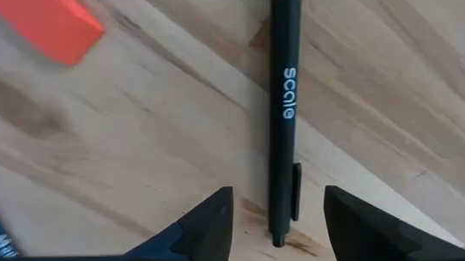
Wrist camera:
**Swiping on a touchscreen showing this image from the black pen at 282,115 straight over to the red eraser at 57,26, would the swipe go right or left?**
left

**If y counts upward from the bottom of the image, does max(y of the black pen at 282,115, y of the red eraser at 57,26) equal the y of the black pen at 282,115?**
no

**Where would you grab the red eraser at 57,26, its left or right side, to pull it out toward the nearest side edge of the image?**
left

